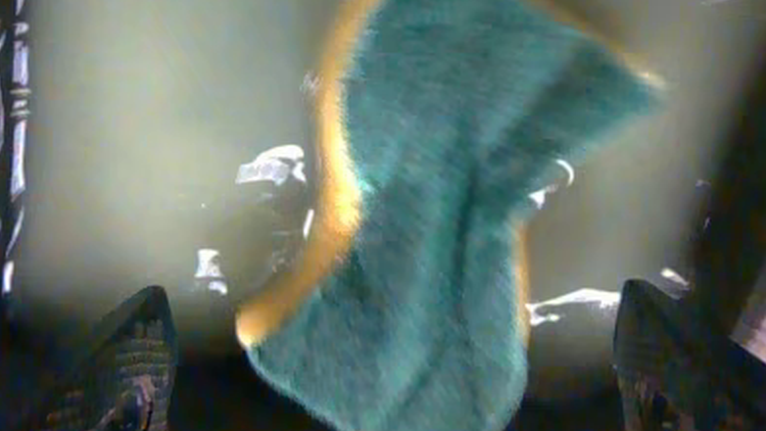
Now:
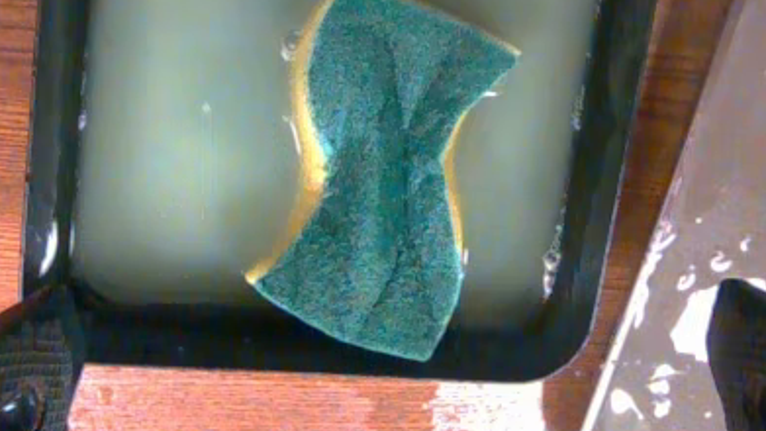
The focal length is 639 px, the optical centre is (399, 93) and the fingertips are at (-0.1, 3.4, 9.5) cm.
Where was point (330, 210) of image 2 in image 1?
[361, 265]
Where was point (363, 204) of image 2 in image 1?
[406, 270]
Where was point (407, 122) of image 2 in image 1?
[481, 161]
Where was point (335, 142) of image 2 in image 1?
[378, 181]
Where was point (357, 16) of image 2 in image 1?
[430, 11]
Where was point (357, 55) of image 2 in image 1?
[423, 70]
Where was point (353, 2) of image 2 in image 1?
out of view
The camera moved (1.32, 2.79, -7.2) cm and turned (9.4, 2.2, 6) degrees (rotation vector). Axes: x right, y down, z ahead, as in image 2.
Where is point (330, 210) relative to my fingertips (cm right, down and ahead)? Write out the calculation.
Match in image 1: (361, 265)
Lens distortion: small
Without the rotation = (361, 265) rotated by (-9.4, -2.2, -6) degrees = (358, 389)
Disparity in y = 389 − 210 = 179 px
Pixels from centre = 389 − 93 = 296 px
Depth = (focal length × move down − pixels from centre × move ahead) / disparity = (639 × 2.79 − 296 × (-7.2)) / 179 = (1782.81 − (-2131.2)) / 179 = 3914.01 / 179 = 21.9 cm
Right of the camera = (x − centre x) × depth / focal length = (330 − 399) × 21.9 / 639 = -2.4 cm
Down from the camera = (y − centre y) × depth / focal length = (210 − 93) × 21.9 / 639 = 4.0 cm
Offset = (right, down, depth) − fingertips = (-2.4, 4.0, 21.9) − (-0.1, 3.4, 9.5) = (-2.3, 0.6, 12.4) cm
Between the fingers? no
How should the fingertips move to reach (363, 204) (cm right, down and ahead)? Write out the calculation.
Match in image 1: (406, 270)
Lens distortion: small
Without the rotation = (406, 270) rotated by (-9.4, -2.2, -6) degrees = (406, 389)
Disparity in y = 389 − 204 = 185 px
Pixels from centre = 389 − 93 = 296 px
Depth = (focal length × move down − pixels from centre × move ahead) / disparity = (639 × 2.79 − 296 × (-7.2)) / 185 = (1782.81 − (-2131.2)) / 185 = 3914.01 / 185 = 21.2 cm
Right of the camera = (x − centre x) × depth / focal length = (363 − 399) × 21.2 / 639 = -1.2 cm
Down from the camera = (y − centre y) × depth / focal length = (204 − 93) × 21.2 / 639 = 3.7 cm
Offset = (right, down, depth) − fingertips = (-1.2, 3.7, 21.2) − (-0.1, 3.4, 9.5) = (-1.1, 0.3, 11.7) cm
Between the fingers? no
